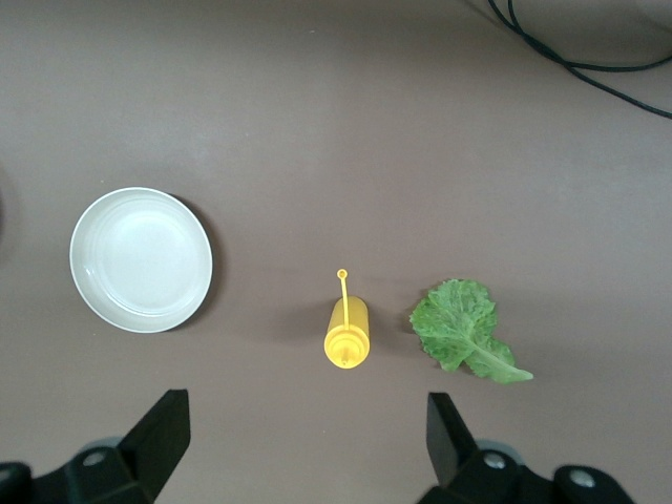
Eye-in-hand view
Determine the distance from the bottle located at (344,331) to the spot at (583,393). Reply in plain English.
Just about 37.7 cm.

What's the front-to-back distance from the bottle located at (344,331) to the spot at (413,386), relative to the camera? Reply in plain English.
My estimate is 15.1 cm.

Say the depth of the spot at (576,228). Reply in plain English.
Roughly 53.2 cm from the viewpoint.

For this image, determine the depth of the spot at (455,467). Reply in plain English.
Looks like 11.3 cm.

